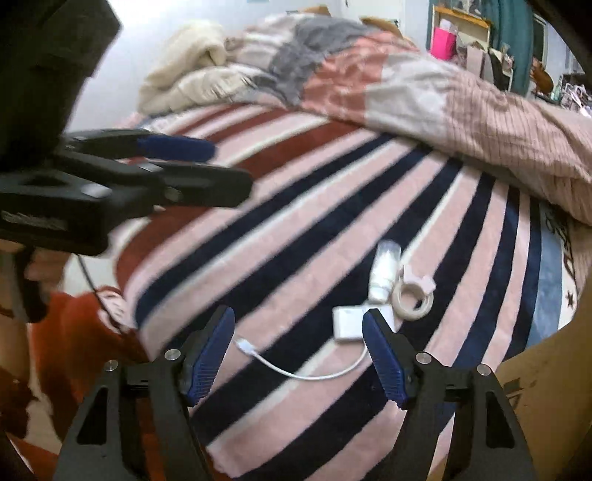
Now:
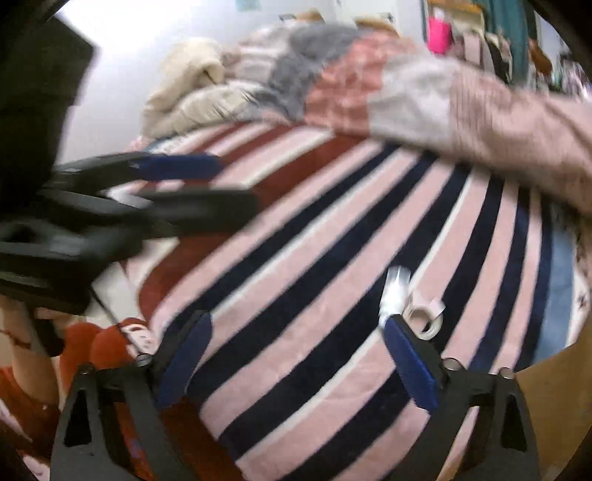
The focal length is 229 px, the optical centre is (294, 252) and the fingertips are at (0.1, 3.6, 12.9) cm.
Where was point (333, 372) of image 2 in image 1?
[319, 346]
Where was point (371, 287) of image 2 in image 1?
[361, 260]
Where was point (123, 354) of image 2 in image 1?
[94, 320]
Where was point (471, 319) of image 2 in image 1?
[462, 301]
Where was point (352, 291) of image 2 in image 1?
[341, 262]
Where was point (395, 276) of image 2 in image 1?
[385, 250]
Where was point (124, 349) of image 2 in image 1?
[95, 315]
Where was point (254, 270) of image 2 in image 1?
[237, 237]
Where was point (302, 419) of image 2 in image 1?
[285, 398]
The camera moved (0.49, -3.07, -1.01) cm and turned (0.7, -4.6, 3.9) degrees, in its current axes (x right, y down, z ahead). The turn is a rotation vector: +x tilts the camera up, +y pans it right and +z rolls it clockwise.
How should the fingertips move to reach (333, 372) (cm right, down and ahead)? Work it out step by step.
In image 1: (319, 346)
Lens distortion: too large to triangulate
Estimated depth ≈ 18.3 cm
Right of the camera ≈ 3.5 cm
Down from the camera ≈ 10.7 cm
Offset = (right, down, depth) − fingertips = (3.5, 10.7, 18.3) − (0.1, 3.6, 12.9) = (3.4, 7.1, 5.4) cm
Is that point where the fingertips would close? no
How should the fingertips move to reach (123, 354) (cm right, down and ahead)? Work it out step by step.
In image 1: (94, 320)
Lens distortion: too large to triangulate
Estimated depth ≈ 20.3 cm
Right of the camera ≈ -21.4 cm
Down from the camera ≈ 12.7 cm
Offset = (right, down, depth) − fingertips = (-21.4, 12.7, 20.3) − (0.1, 3.6, 12.9) = (-21.5, 9.1, 7.4) cm
Is that point where the fingertips would close? no
